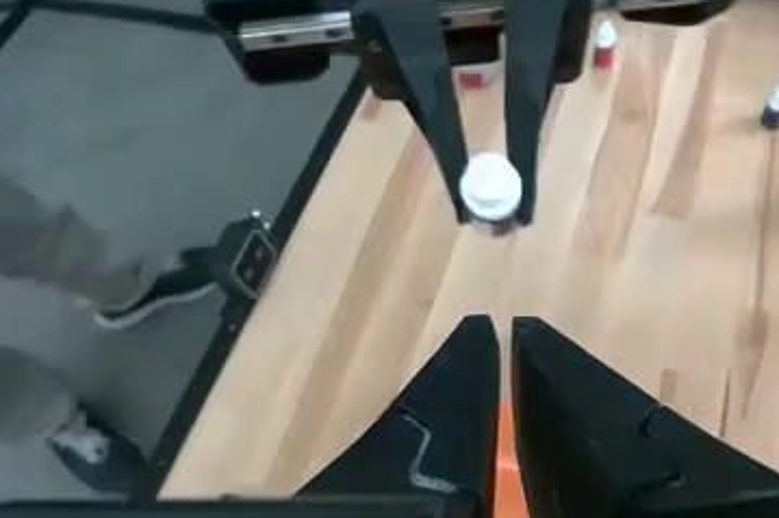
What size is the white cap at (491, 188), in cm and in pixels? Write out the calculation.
Real size ~ 2.1 cm
Opposite edges: (491, 152), (491, 222)
Size in the image = 222 - 152 = 70 px
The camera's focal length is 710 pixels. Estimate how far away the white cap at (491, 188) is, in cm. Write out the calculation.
Distance from the camera = focal length * real size / size in the image = 710 * 2.1 / 70 = 21.3 cm
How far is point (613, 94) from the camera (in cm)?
65.3
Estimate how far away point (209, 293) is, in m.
1.59
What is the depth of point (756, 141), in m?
0.60
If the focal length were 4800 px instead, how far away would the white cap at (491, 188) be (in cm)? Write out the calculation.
Distance from the camera = focal length * real size / size in the image = 4800 * 2.1 / 70 = 144.0 cm
